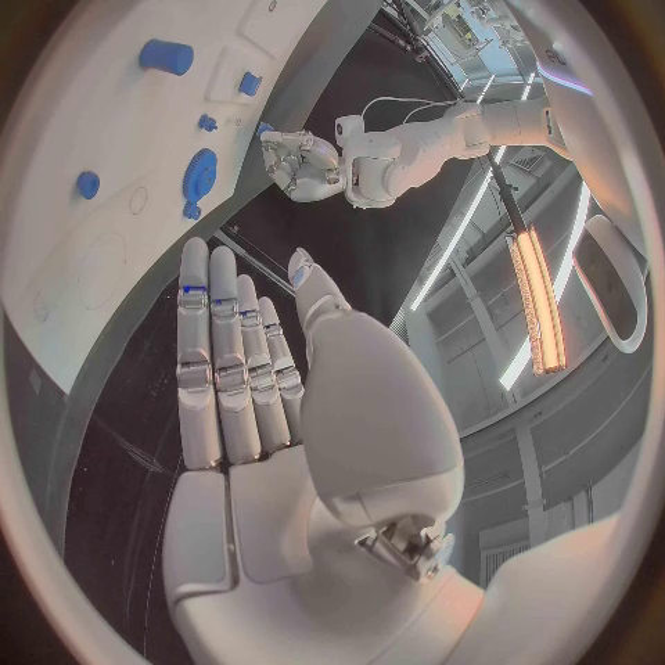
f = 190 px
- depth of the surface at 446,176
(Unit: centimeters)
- 100.7 centimeters
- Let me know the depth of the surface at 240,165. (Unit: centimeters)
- 29.3 centimeters
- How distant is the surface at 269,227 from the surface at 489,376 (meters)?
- 2.851 meters
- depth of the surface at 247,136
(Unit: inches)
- 9.6 inches
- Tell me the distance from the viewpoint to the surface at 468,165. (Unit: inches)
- 39.3 inches
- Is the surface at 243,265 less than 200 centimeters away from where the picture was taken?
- yes
